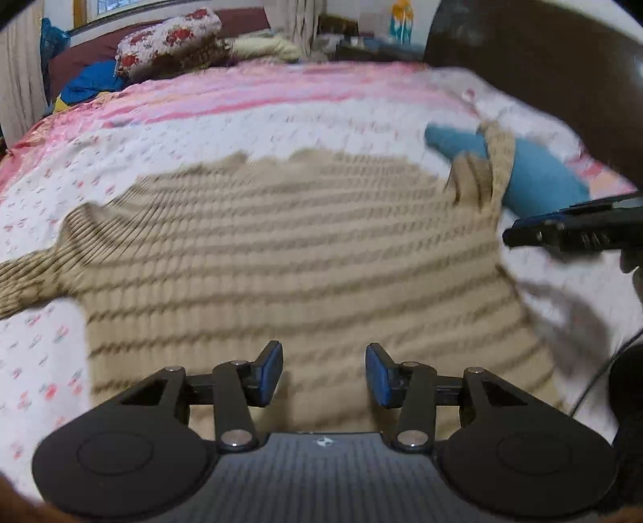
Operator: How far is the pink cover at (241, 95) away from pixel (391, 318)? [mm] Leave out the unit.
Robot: 640
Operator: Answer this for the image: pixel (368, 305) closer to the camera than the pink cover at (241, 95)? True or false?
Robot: true
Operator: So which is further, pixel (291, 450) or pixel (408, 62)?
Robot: pixel (408, 62)
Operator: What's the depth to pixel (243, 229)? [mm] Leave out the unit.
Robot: 261
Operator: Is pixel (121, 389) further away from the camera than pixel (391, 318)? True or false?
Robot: false
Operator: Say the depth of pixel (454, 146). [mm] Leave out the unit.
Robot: 411
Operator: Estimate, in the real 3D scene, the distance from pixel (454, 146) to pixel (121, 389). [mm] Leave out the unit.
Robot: 514
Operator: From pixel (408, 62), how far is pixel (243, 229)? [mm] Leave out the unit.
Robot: 1626
